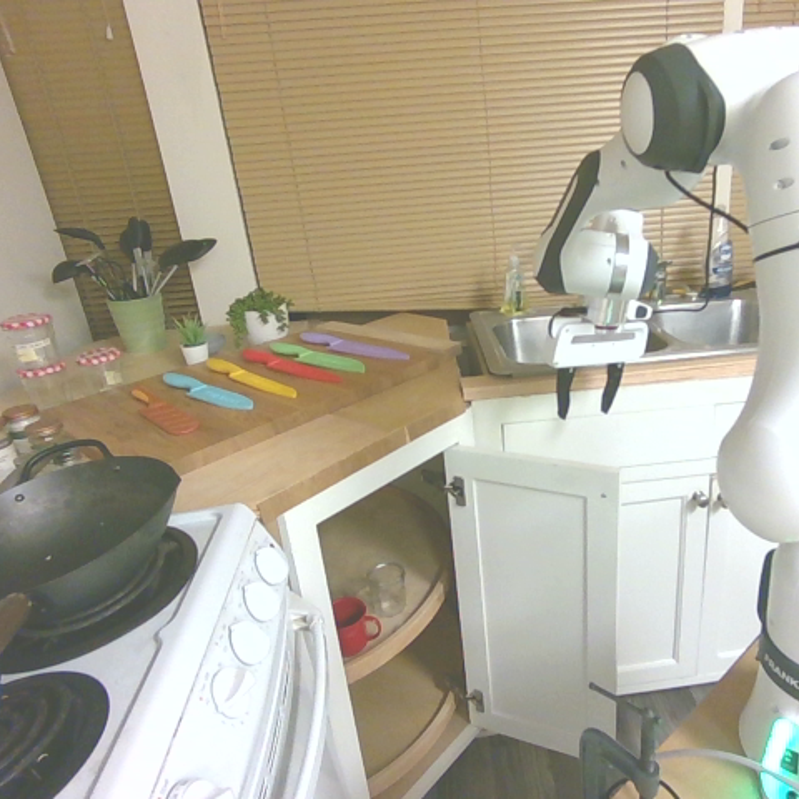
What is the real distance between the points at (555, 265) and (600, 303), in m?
0.148
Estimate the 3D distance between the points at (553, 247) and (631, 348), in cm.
30.5
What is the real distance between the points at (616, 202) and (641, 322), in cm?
35.4
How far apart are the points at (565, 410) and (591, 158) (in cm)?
45.6
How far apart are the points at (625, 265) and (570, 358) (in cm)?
19.7
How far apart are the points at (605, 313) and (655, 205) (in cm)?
28.8
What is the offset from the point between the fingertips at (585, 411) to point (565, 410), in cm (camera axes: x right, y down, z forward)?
-3.9, -0.3, -3.2
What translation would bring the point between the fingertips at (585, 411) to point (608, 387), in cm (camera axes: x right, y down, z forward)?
4.1, -4.4, -0.1
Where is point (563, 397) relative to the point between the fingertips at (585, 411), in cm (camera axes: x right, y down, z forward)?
-4.3, -2.6, -3.9
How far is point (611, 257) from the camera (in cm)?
93.4
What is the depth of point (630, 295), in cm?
95.9
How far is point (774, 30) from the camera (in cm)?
55.1
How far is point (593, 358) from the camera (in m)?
1.100
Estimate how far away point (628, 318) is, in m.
1.075
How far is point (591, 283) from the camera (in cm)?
94.8
